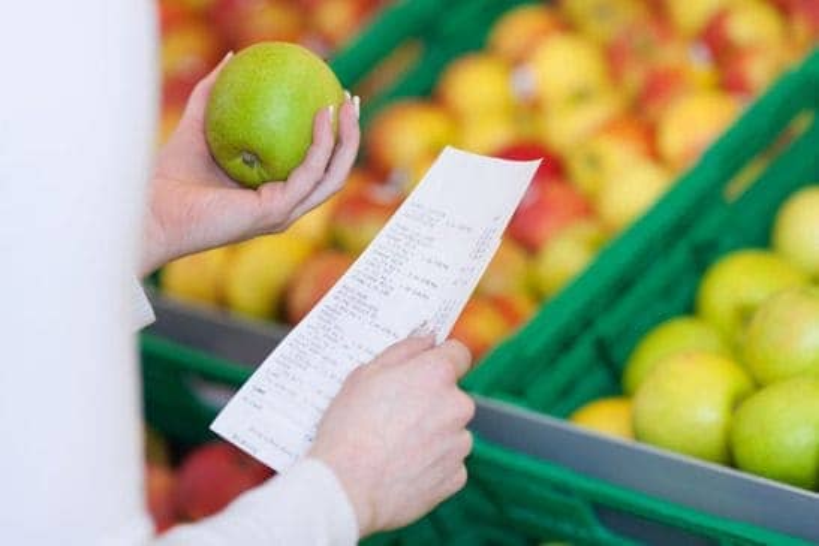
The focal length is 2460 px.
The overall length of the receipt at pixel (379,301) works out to twenty centimetres.
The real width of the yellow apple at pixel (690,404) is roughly eight centimetres.
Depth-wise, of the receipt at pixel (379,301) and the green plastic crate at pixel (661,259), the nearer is the receipt.
